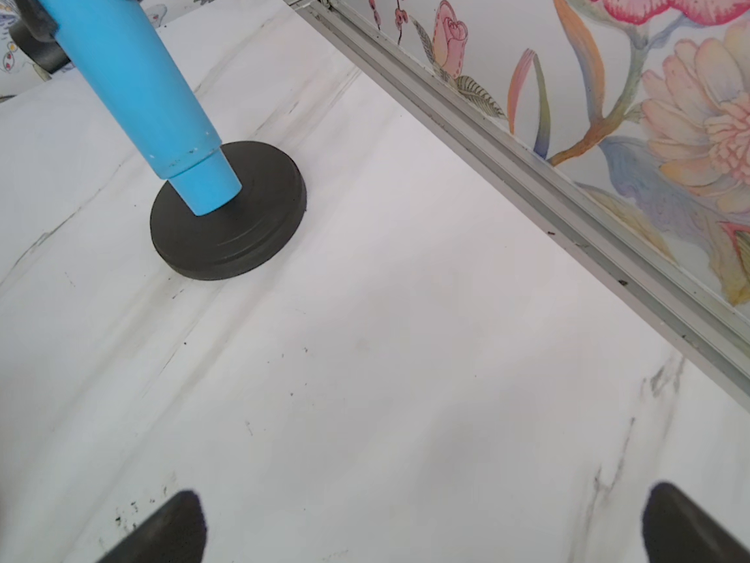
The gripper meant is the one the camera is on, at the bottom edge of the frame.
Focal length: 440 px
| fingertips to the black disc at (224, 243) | 244 millimetres |
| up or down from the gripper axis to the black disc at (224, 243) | down |
